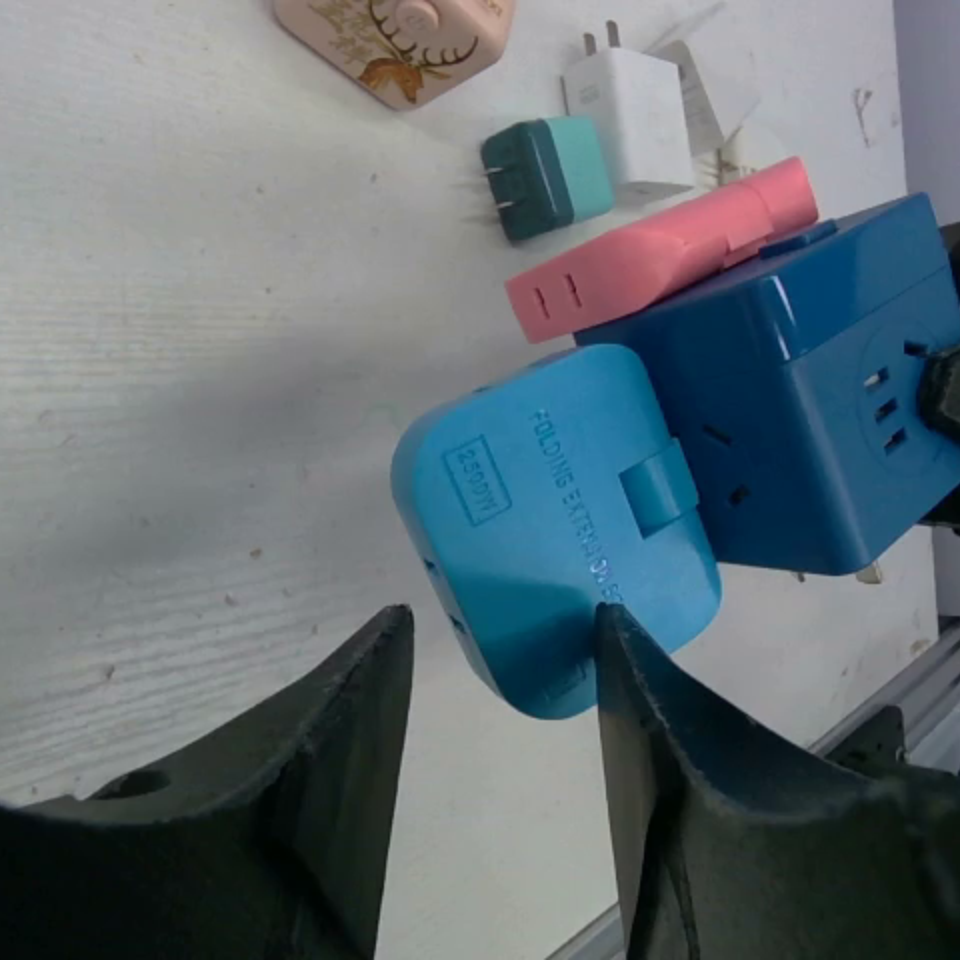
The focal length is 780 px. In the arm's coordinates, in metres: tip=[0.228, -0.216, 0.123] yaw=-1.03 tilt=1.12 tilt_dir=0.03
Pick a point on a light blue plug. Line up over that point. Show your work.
Light blue plug: at (557, 531)
Going straight down, the gripper lands at: (505, 615)
Gap right in the picture ≈ 0.004 m
Gap up in the picture ≈ 0.016 m
Picture right, in the arm's axes = (cos(yaw), sin(yaw)) = (cos(-1.03), sin(-1.03)) = (0.515, -0.857)
Picture up, in the arm's axes = (-sin(yaw), cos(yaw)) = (0.857, 0.515)
Move = gap right × picture right + gap up × picture up = 0.004 × (0.515, -0.857) + 0.016 × (0.857, 0.515) = (0.016, 0.005) m
Target = tip + move = (0.228, -0.216) + (0.016, 0.005) = (0.244, -0.211) m
Distance to move = √(0.016² + 0.005²) = 0.017 m
Already lined up (within 0.02 m)? 0.017 < 0.02, so yes
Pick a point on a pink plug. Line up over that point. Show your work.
Pink plug: at (667, 253)
Going straight down, the gripper lands at: (505, 615)
Gap right in the picture ≈ 0.020 m
Gap up in the picture ≈ 0.070 m
Picture right, in the arm's axes = (cos(yaw), sin(yaw)) = (cos(-1.03), sin(-1.03)) = (0.515, -0.857)
Picture up, in the arm's axes = (-sin(yaw), cos(yaw)) = (0.857, 0.515)
Move = gap right × picture right + gap up × picture up = 0.020 × (0.515, -0.857) + 0.070 × (0.857, 0.515) = (0.070, 0.019) m
Target = tip + move = (0.228, -0.216) + (0.070, 0.019) = (0.298, -0.197) m
Distance to move = √(0.070² + 0.019²) = 0.073 m
Already lined up (within 0.02 m)? 0.073 ≥ 0.02, so no
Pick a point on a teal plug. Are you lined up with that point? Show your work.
Teal plug: at (547, 177)
Going straight down, the gripper lands at: (505, 615)
Gap right in the picture ≈ 0.103 m
Gap up in the picture ≈ 0.150 m
Picture right, in the arm's axes = (cos(yaw), sin(yaw)) = (cos(-1.03), sin(-1.03)) = (0.515, -0.857)
Picture up, in the arm's axes = (-sin(yaw), cos(yaw)) = (0.857, 0.515)
Move = gap right × picture right + gap up × picture up = 0.103 × (0.515, -0.857) + 0.150 × (0.857, 0.515) = (0.182, -0.011) m
Target = tip + move = (0.228, -0.216) + (0.182, -0.011) = (0.410, -0.227) m
Distance to move = √(0.182² + (-0.011)²) = 0.182 m
Lined up (within 0.02 m)? 0.182 ≥ 0.02, so no
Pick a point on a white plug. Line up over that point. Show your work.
White plug: at (625, 111)
Going straight down, the gripper lands at: (505, 615)
Gap right in the picture ≈ 0.147 m
Gap up in the picture ≈ 0.193 m
Picture right, in the arm's axes = (cos(yaw), sin(yaw)) = (cos(-1.03), sin(-1.03)) = (0.515, -0.857)
Picture up, in the arm's axes = (-sin(yaw), cos(yaw)) = (0.857, 0.515)
Move = gap right × picture right + gap up × picture up = 0.147 × (0.515, -0.857) + 0.193 × (0.857, 0.515) = (0.241, -0.027) m
Target = tip + move = (0.228, -0.216) + (0.241, -0.027) = (0.469, -0.243) m
Distance to move = √(0.241² + (-0.027)²) = 0.243 m
Already lined up (within 0.02 m)? 0.243 ≥ 0.02, so no
